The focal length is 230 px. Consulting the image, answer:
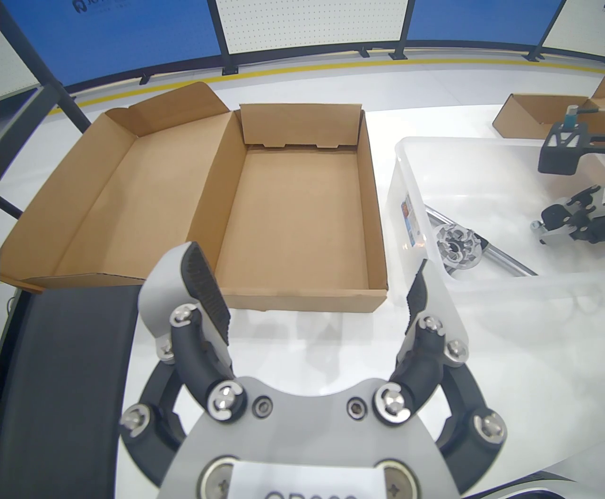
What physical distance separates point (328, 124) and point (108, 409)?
0.471 m

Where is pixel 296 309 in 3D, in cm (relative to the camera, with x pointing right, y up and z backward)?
(0.4, -7.0, -26.5)

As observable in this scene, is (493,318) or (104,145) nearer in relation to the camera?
(493,318)

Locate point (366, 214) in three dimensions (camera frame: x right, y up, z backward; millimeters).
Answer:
(98, 48, -306)

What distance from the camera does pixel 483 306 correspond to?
0.867 feet

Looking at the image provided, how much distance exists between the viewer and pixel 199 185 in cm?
29.5

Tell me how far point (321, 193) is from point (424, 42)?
6.021ft

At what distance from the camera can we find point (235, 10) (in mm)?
1195

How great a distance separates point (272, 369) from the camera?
0.249 meters

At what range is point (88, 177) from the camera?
0.326m

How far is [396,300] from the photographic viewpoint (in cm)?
27.5

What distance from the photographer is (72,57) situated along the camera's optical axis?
1.145 metres

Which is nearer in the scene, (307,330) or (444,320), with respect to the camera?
(444,320)

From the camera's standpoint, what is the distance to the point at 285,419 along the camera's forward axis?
0.195 feet

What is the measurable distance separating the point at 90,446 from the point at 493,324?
1.543 feet

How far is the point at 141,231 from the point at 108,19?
1668 mm

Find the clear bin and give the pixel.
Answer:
(473, 170)

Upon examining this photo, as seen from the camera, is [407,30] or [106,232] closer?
[106,232]
